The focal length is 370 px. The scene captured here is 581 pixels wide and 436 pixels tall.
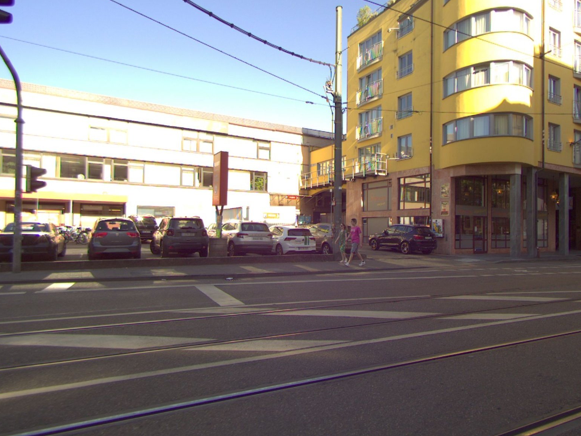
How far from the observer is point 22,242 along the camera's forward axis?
1175 cm

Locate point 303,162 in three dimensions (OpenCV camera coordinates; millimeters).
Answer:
(1304, -5518, 37979)

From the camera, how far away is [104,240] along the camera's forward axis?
12.7m

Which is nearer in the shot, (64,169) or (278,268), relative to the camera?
(278,268)

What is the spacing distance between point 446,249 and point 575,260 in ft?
20.2

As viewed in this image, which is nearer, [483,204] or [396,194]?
[483,204]

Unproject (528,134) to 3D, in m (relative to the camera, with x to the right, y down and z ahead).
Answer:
(13.55, -4.55, 20.98)

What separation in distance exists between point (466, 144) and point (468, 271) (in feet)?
31.0

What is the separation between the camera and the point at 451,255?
19929 millimetres

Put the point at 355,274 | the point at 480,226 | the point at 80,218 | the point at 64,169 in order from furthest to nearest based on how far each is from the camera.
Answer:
the point at 64,169
the point at 80,218
the point at 480,226
the point at 355,274

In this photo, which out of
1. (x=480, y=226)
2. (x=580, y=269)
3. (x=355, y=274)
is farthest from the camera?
(x=480, y=226)

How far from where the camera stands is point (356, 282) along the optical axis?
10.4 metres

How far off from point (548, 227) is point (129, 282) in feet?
95.1

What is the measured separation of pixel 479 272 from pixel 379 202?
14.4m

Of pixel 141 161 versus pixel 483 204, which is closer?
pixel 483 204

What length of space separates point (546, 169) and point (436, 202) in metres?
7.01

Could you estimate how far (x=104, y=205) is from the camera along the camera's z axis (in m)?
30.1

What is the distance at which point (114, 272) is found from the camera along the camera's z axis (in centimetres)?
1139

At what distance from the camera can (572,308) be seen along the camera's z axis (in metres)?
7.01

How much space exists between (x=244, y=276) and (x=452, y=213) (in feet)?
49.6

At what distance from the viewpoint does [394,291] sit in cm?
893

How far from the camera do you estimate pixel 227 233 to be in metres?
16.1

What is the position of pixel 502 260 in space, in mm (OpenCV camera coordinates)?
(10819, 2091, 18763)
